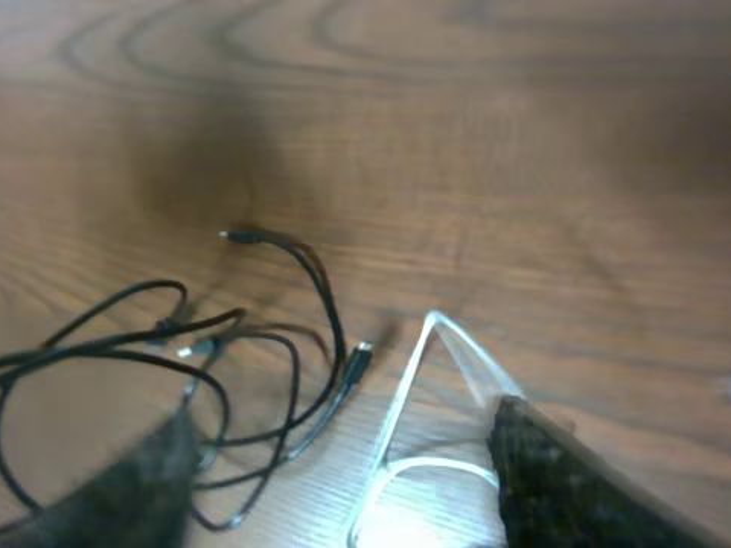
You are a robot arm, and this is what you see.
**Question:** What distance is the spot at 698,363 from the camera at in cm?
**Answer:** ~24.0 cm.

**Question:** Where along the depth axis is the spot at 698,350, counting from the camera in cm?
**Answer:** ~24.0 cm.

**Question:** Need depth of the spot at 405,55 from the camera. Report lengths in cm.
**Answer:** ~32.0 cm.

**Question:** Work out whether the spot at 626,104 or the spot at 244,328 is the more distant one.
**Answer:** The spot at 244,328.

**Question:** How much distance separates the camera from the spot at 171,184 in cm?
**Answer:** ~38.3 cm.

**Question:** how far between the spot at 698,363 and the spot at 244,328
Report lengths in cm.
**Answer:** ~25.9 cm.

